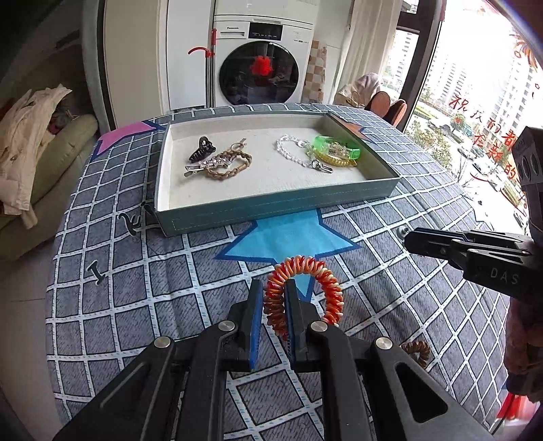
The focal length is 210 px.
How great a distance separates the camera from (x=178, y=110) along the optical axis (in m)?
1.052

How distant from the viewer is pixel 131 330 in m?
0.126

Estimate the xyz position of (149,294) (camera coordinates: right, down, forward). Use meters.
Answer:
(-0.104, 0.052, 0.147)

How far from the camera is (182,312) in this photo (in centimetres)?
14.3

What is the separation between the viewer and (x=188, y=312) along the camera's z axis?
0.144 m

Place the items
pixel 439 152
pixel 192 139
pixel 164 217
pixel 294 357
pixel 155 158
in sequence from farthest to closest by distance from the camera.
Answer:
pixel 439 152, pixel 192 139, pixel 155 158, pixel 164 217, pixel 294 357

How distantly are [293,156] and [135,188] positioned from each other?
0.707ft

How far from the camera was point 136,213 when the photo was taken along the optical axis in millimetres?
196

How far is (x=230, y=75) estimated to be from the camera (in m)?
0.941

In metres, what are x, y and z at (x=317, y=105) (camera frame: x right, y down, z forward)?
(0.115, -0.334, 0.473)

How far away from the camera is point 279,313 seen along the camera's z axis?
0.114 m

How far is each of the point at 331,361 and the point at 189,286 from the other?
13.2cm

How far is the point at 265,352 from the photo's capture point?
0.133 meters

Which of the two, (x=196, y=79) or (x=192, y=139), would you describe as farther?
(x=196, y=79)

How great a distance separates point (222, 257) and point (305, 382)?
12.3cm

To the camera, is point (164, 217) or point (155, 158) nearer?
point (164, 217)

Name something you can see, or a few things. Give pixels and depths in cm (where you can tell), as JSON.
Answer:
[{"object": "tray", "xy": [278, 210], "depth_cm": 20.8}, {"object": "orange-white coil bracelet", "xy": [326, 282]}, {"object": "desk", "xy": [136, 299], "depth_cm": 14.3}]

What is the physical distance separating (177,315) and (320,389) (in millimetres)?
121
